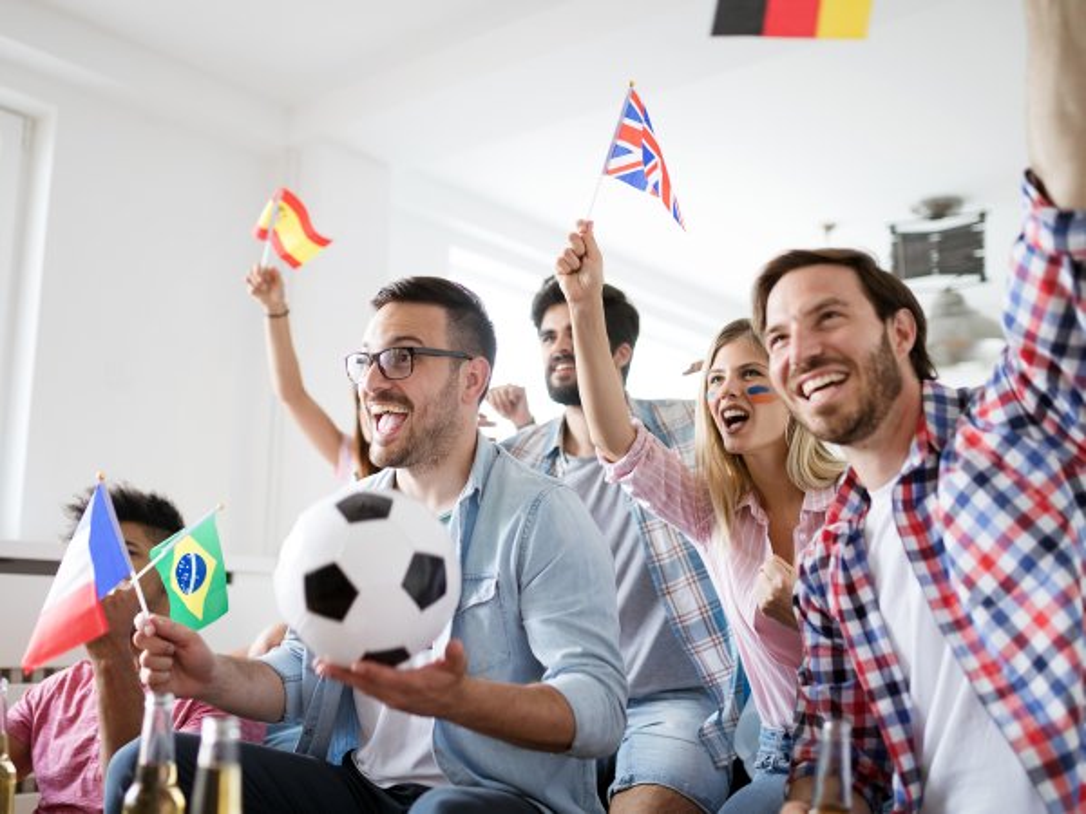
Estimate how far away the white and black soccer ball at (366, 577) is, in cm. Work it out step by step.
Edge pixels: (273, 577), (460, 577)
Real size ~ 22.6 cm
Size in the image = 460 - 273 = 187 px
Focal length ~ 1160 px
Distance = focal length * real size / size in the image = 1160 * 22.6 / 187 = 140.2 cm
